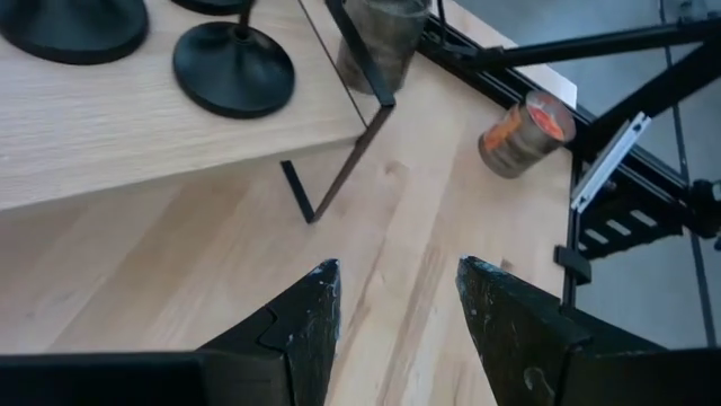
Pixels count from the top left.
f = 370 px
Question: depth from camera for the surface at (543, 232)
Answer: 476mm

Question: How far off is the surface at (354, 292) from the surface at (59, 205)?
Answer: 237mm

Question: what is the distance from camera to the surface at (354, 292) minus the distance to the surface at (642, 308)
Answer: -1442mm

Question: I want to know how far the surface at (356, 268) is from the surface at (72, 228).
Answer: 236mm

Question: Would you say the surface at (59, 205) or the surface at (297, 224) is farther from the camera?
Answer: the surface at (297, 224)

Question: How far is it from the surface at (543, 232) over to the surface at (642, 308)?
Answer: 1802mm

